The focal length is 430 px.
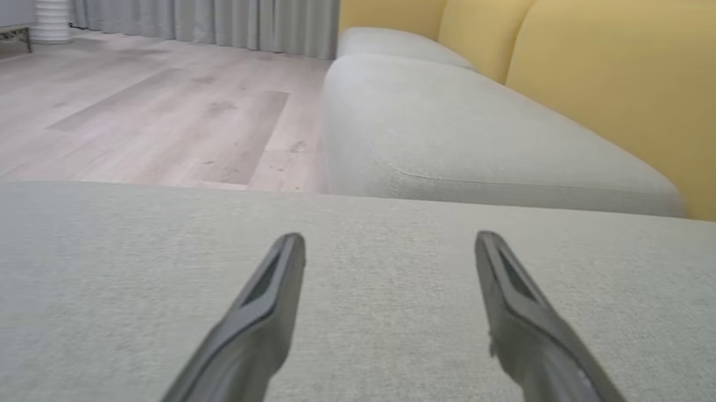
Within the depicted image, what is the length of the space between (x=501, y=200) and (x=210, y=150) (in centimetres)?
113.2

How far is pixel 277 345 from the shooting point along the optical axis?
0.269ft

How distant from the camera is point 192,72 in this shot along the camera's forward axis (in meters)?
2.498

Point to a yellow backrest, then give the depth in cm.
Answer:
(712, 96), 69.1 cm

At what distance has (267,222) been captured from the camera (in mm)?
348

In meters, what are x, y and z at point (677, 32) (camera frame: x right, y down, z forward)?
(0.626, -0.333, 0.791)

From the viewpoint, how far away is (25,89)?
1.848 m

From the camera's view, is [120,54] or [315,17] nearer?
[120,54]

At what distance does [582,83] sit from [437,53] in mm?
932

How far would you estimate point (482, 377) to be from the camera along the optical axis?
21.4cm

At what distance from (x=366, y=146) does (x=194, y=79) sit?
1.938m

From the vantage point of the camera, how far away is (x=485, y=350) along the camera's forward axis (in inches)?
9.05

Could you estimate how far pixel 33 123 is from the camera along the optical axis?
1503 mm

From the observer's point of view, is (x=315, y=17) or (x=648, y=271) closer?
(x=648, y=271)

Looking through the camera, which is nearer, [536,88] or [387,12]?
[536,88]

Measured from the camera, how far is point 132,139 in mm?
1481

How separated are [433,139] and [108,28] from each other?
3635 millimetres

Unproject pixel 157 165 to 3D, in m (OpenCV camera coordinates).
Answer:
(-0.594, -0.104, 1.310)
